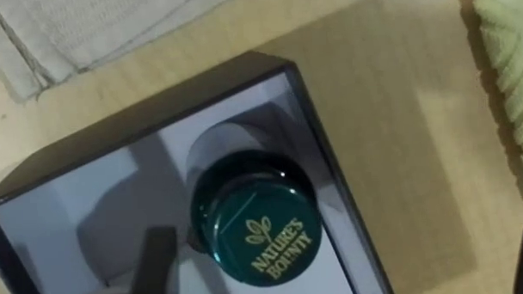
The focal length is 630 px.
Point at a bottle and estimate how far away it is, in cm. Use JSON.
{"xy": [254, 200], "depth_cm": 21.4}
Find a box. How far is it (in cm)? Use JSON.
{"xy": [67, 213], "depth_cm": 31.6}
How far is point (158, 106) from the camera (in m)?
0.259
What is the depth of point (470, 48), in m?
0.320
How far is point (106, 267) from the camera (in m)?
0.324
